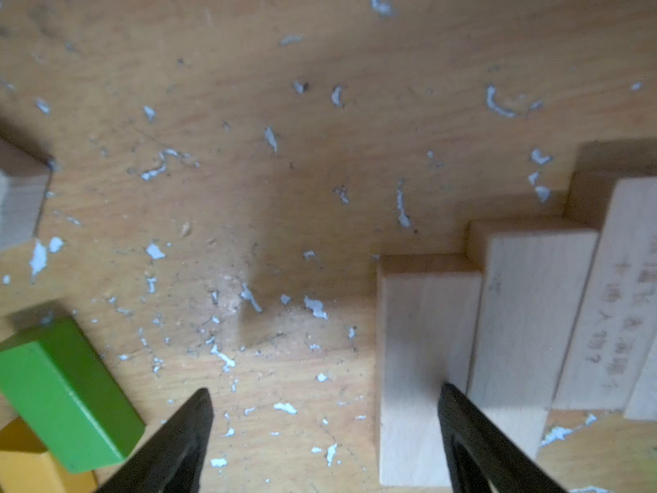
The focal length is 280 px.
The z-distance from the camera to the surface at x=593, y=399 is 3.9 in.
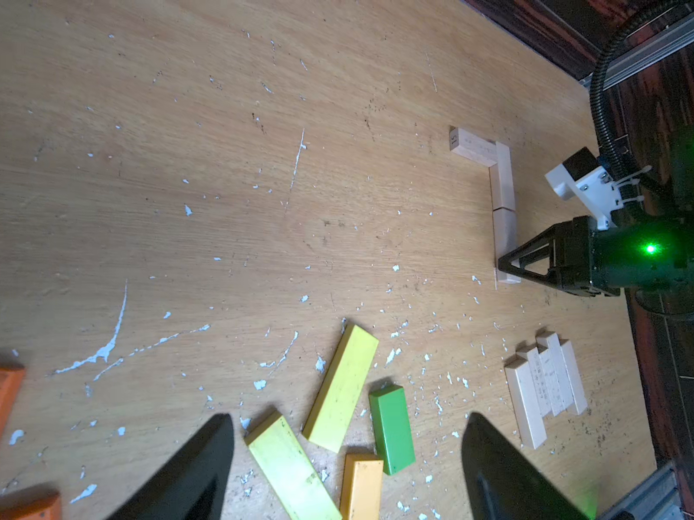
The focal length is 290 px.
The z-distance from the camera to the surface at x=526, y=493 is 2.5 in.
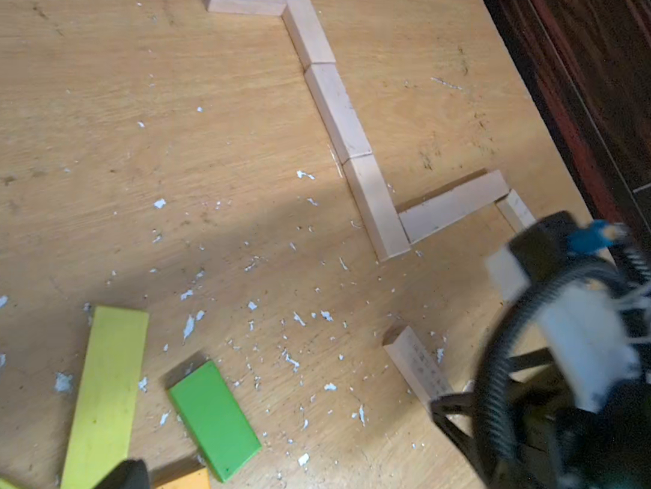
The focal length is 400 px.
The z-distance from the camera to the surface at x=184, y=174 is 11.4 in.
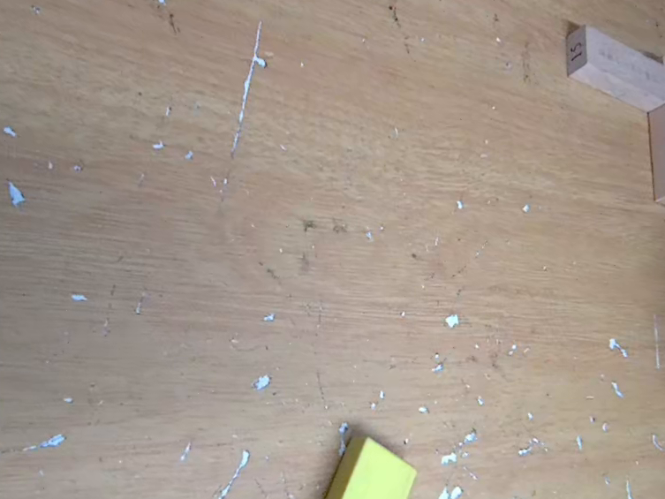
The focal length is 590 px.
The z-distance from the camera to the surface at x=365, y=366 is 10.2 in.
